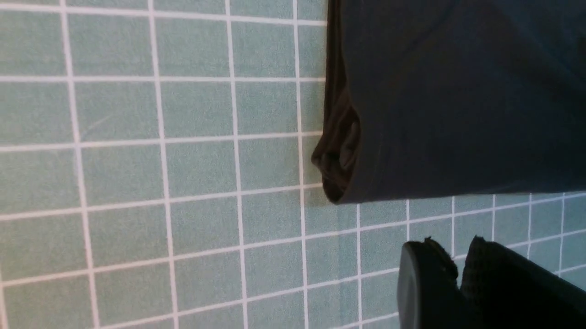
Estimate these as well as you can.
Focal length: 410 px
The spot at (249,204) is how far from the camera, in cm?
29.1 centimetres from the camera.
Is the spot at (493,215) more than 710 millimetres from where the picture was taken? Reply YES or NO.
NO
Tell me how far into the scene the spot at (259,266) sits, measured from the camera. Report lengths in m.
0.297 metres or so.
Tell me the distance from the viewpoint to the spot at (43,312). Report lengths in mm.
249 millimetres or so.
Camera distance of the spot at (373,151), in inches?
It's about 12.0 inches away.
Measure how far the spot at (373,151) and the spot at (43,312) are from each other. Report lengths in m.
They're about 0.238 metres apart.
